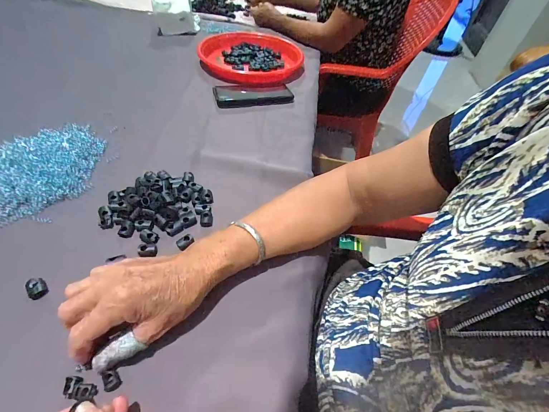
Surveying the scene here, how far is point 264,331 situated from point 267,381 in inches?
1.72

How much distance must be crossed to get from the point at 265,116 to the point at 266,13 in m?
0.494

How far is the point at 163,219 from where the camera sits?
352 mm

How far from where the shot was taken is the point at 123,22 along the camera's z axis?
78.6cm

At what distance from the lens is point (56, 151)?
0.393 metres

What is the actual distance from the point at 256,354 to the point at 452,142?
27.2 cm

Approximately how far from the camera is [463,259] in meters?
0.207

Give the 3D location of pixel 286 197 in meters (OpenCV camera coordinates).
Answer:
(0.015, -0.011, 0.338)

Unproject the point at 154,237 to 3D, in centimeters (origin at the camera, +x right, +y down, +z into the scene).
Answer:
(-14.7, 3.9, 33.9)

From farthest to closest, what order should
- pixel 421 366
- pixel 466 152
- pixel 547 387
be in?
pixel 466 152, pixel 421 366, pixel 547 387

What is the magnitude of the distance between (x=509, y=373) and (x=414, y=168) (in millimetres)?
211

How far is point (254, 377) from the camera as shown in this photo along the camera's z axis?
26.0 centimetres

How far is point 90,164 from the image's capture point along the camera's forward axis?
0.410 m

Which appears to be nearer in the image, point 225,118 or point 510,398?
point 510,398

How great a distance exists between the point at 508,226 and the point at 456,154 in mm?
84

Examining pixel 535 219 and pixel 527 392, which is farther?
pixel 535 219

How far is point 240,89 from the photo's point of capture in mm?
609

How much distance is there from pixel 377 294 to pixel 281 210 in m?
0.140

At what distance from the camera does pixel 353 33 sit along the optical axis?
0.742 meters

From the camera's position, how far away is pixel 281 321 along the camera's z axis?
11.55 inches

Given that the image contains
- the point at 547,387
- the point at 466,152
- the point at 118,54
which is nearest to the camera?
the point at 547,387

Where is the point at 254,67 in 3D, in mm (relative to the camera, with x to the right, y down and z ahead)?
(-48, -333, 661)

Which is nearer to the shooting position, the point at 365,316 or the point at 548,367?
the point at 548,367
